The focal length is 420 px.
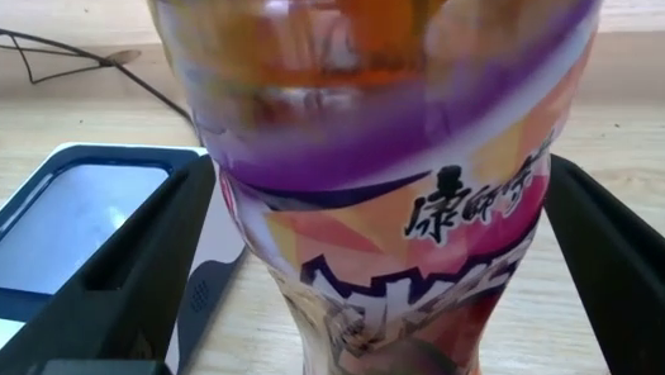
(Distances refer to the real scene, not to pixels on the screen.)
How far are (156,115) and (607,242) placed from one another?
0.372 metres

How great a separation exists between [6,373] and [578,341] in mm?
202

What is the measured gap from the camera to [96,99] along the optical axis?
416 millimetres

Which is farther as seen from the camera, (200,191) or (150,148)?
(150,148)

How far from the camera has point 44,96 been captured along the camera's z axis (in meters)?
0.435

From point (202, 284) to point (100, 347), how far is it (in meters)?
0.128

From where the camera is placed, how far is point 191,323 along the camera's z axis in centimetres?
18.3

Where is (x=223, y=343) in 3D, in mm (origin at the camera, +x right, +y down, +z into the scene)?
(-52, 75, 199)

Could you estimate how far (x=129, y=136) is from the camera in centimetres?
35.7

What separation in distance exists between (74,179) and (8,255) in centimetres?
4.3

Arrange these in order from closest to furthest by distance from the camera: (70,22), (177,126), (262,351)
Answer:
(262,351) → (177,126) → (70,22)

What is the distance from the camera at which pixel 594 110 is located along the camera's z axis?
0.300 metres

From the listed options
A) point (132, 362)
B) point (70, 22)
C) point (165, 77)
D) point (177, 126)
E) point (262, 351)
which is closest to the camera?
point (132, 362)

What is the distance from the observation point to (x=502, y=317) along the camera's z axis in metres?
0.194

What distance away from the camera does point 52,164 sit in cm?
21.3

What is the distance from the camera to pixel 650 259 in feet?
0.268

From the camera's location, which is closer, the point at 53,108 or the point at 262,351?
the point at 262,351

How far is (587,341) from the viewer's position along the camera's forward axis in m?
0.181

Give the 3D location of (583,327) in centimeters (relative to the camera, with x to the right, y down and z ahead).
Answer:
(11.5, 6.4, 18.6)

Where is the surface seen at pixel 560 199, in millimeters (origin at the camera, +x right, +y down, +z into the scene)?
(60, 3, 107)

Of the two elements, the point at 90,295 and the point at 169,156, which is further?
the point at 169,156

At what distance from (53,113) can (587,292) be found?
0.462m

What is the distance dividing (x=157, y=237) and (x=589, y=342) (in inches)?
7.34
